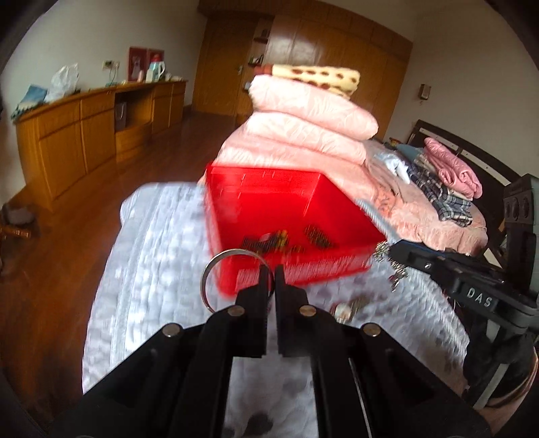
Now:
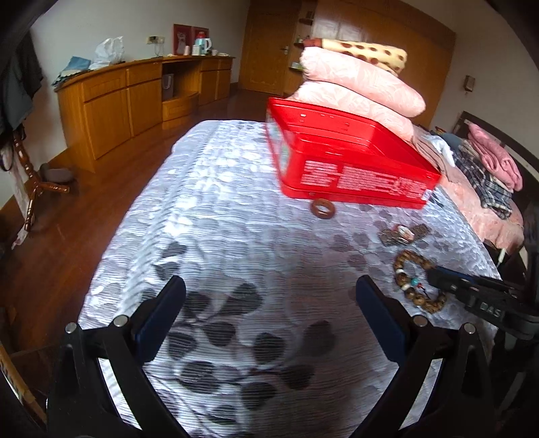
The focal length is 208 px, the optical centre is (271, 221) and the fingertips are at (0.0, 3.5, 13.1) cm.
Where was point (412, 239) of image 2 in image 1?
[350, 317]
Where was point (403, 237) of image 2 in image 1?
[341, 317]
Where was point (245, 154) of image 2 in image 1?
[184, 241]
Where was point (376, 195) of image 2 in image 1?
[313, 279]
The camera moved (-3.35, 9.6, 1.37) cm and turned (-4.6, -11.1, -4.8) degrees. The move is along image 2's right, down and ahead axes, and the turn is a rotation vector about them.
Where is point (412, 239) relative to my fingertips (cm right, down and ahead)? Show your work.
Same point in image 1: (350, 317)
Lens distortion: too large to triangulate
Depth by eye ≈ 20.7 cm
Right of the camera ≈ 16.9 cm
Down from the camera ≈ 2.2 cm
From the fingertips = (right, down, depth) - fingertips = (16.9, 2.2, 20.7) - (0.0, 3.5, 13.1) = (16.9, -1.3, 7.6) cm
Is that point where the fingertips would close? no
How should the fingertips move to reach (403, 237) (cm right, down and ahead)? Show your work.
Same point in image 1: (341, 317)
Lens distortion: too large to triangulate
Depth by eye ≈ 20.6 cm
Right of the camera ≈ 15.5 cm
Down from the camera ≈ 1.9 cm
From the fingertips = (right, down, depth) - fingertips = (15.5, 1.9, 20.6) - (0.0, 3.5, 13.1) = (15.5, -1.6, 7.5) cm
Is that point where the fingertips would close? no
